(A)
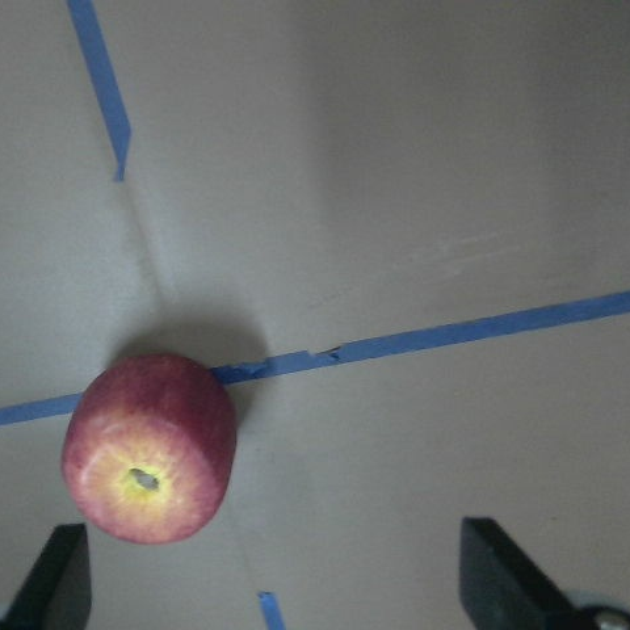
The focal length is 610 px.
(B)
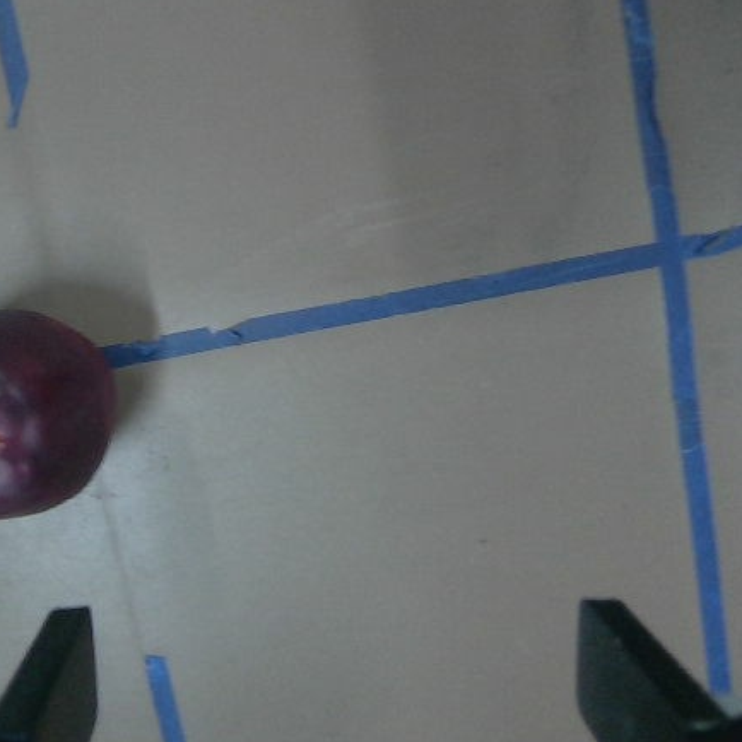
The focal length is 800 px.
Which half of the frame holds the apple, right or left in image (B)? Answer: Left.
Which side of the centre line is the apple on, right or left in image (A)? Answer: Left.
